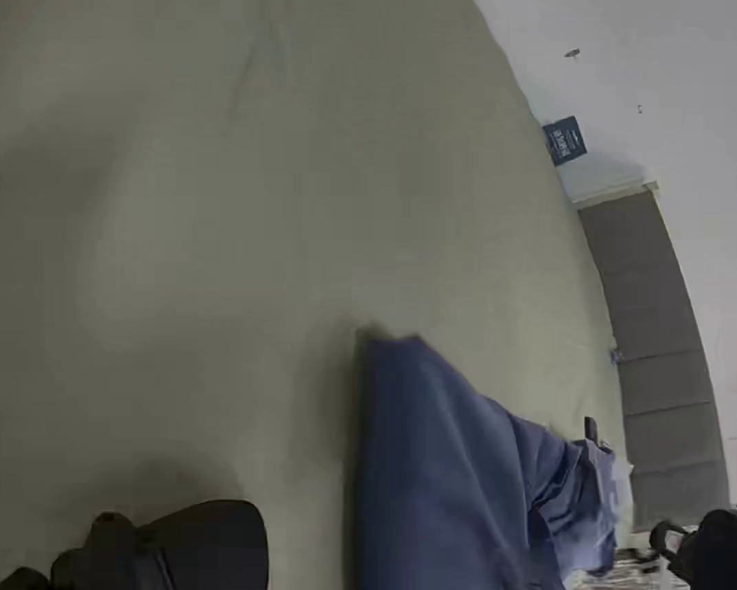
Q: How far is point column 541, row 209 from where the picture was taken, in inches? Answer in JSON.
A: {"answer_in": 26.2}
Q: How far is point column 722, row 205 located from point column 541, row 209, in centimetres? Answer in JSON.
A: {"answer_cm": 125.4}
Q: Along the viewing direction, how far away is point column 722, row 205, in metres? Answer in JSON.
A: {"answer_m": 1.135}
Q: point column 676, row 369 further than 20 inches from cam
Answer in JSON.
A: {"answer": true}
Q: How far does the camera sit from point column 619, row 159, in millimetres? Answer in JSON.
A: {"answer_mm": 1116}
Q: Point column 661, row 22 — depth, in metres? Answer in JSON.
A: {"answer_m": 0.668}
